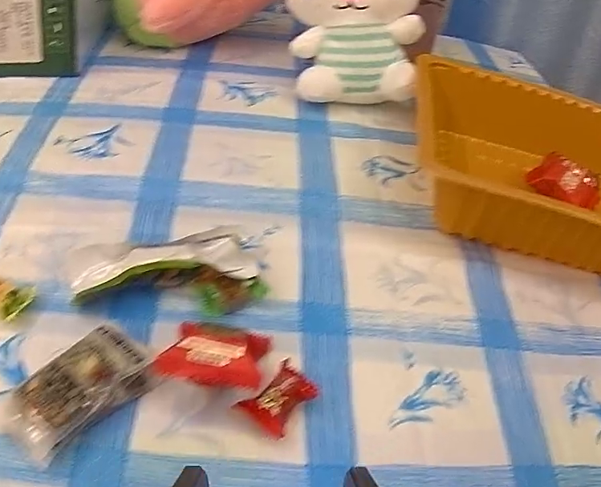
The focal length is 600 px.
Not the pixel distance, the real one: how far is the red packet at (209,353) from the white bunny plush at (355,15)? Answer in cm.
around 36.2 centimeters
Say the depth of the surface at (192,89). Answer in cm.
around 55.8 centimeters
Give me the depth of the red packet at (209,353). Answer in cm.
around 28.7 centimeters
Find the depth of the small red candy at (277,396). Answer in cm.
around 29.6 centimeters
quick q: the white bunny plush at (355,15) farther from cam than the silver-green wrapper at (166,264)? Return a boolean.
true
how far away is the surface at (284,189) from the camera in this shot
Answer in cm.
around 45.4 centimeters
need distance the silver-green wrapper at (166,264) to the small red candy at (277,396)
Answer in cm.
around 10.6 centimeters
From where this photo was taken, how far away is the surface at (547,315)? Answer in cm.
around 39.8 centimeters
